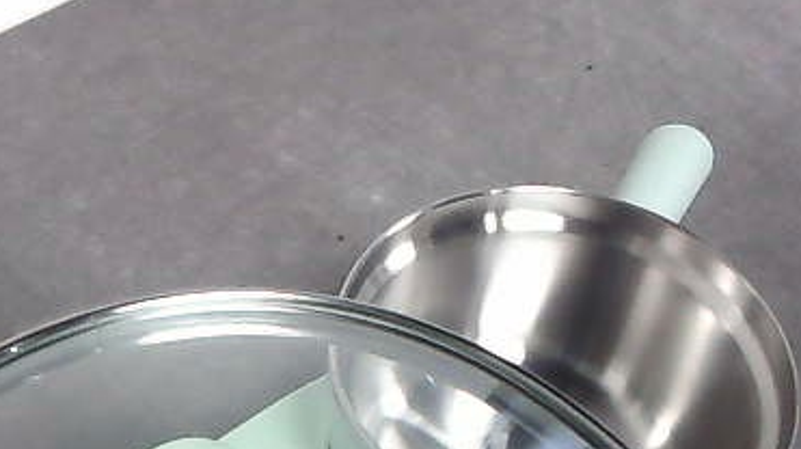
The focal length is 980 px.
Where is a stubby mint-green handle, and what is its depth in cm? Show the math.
Position in the image: (674, 158)
Endpoints: (637, 153), (701, 185)
Size in pixels = sqrt((701 - 637)**2 + (185 - 153)**2) = 72 px
True size ~ 3.0 cm
Distance from the camera = focal length * true size / size in pixels = 980 * 3.0 / 72 = 40.8 cm
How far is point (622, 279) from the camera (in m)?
0.379
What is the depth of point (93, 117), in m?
0.622
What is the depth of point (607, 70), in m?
0.644
